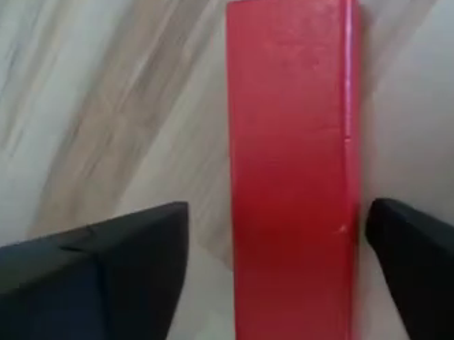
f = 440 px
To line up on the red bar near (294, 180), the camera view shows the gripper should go up.
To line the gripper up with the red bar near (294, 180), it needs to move 0.1 centimeters to the right.
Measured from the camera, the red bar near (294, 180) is 9.3 centimeters away.
